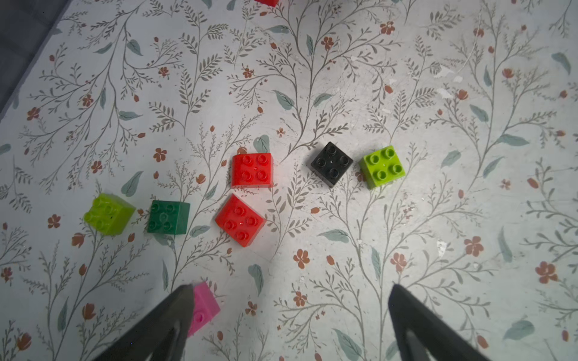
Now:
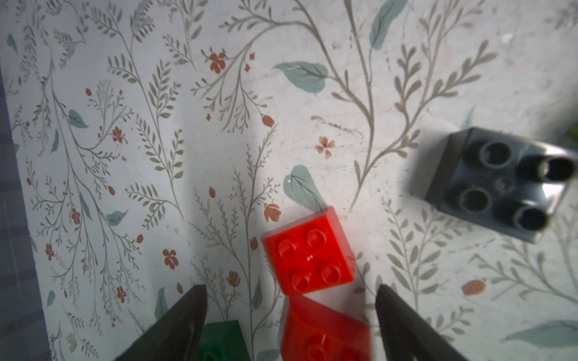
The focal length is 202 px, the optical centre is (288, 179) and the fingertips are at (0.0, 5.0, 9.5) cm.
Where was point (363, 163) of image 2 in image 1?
[293, 145]
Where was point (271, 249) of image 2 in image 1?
[237, 159]
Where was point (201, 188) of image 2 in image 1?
[206, 123]
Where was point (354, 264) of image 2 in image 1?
[272, 184]
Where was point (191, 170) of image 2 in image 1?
[205, 112]
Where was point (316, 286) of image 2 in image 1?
[252, 181]
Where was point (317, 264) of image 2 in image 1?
[257, 171]
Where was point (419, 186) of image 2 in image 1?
[309, 162]
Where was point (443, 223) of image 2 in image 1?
[313, 180]
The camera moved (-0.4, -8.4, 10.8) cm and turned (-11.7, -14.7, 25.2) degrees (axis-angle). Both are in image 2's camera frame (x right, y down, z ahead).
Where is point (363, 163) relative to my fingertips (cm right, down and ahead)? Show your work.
In image 1: (293, 145)
Lens distortion: small
With the camera's turn undone = (293, 145) rotated by (11.7, 14.7, -25.2) degrees = (320, 89)
Parallax in y = 89 − 163 = -74 px
Pixels from centre = 89 − 179 = -90 px
Depth = (focal length × move down − pixels from centre × move ahead) ÷ parallax = (202 × (-8.4) − (-90) × 10.8) ÷ (-74) = (-1696.8 − (-972)) ÷ (-74) = -724.8 ÷ (-74) = 9.8 cm
Right of the camera = (x − centre x) × depth ÷ focal length = (363 − 288) × 9.8 ÷ 202 = 3.6 cm
Down from the camera = (y − centre y) × depth ÷ focal length = (163 − 179) × 9.8 ÷ 202 = -0.8 cm
Offset = (right, down, depth) − fingertips = (3.6, -0.8, 9.8) − (0.0, 5.0, 9.5) = (3.6, -5.8, 0.3) cm
Between the fingers? no
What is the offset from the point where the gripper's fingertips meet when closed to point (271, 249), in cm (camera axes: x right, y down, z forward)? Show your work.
In image 1: (237, 159)
Lens distortion: small
With the camera's turn undone = (237, 159) rotated by (11.7, 14.7, -25.2) degrees = (275, 131)
Parallax in y = 131 − 249 = -118 px
Pixels from centre = 131 − 179 = -48 px
Depth = (focal length × move down − pixels from centre × move ahead) ÷ parallax = (202 × (-8.4) − (-48) × 10.8) ÷ (-118) = (-1696.8 − (-518.4)) ÷ (-118) = -1178.4 ÷ (-118) = 10.0 cm
Right of the camera ≈ -0.8 cm
Down from the camera ≈ 3.2 cm
Offset = (right, down, depth) − fingertips = (-0.8, 3.2, 10.0) − (0.0, 5.0, 9.5) = (-0.8, -1.8, 0.5) cm
Between the fingers? maybe
